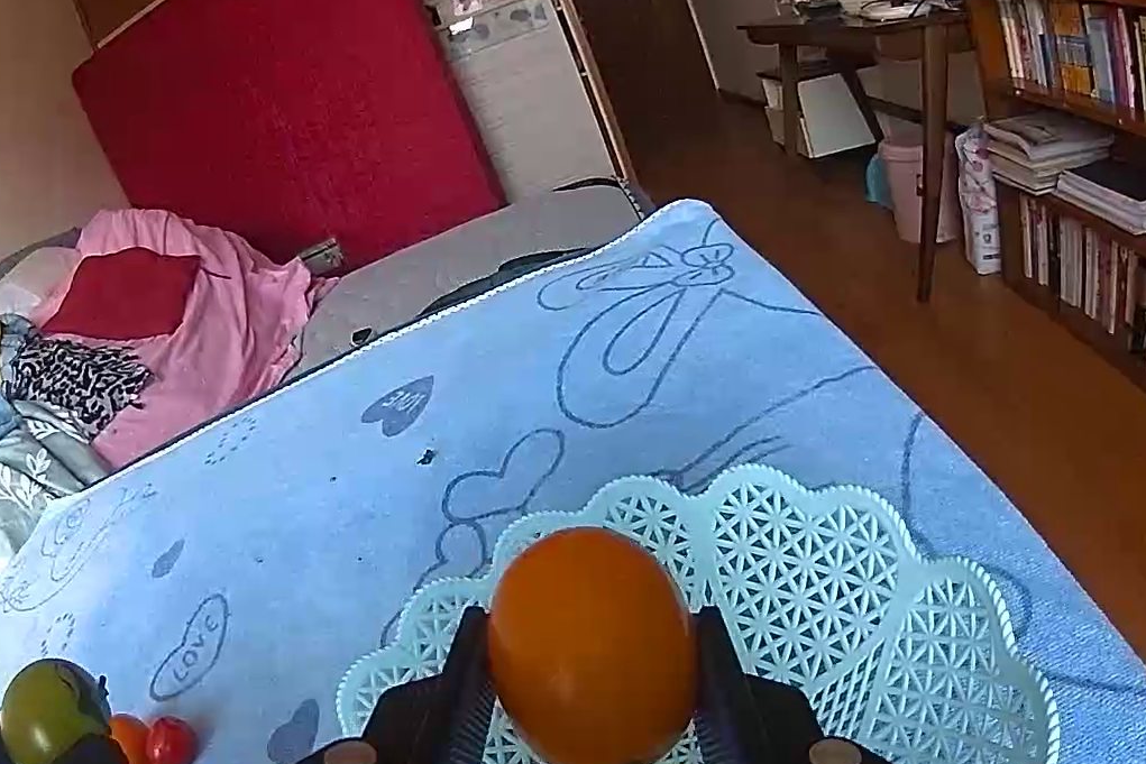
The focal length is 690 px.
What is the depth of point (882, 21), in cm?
132.1
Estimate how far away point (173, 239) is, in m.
1.871
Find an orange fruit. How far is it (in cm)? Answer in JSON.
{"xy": [590, 629], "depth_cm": 10.5}
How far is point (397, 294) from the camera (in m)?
1.918
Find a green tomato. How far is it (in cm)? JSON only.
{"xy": [54, 705], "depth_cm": 12.5}
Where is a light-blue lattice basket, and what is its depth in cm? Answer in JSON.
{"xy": [933, 650], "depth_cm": 16.1}
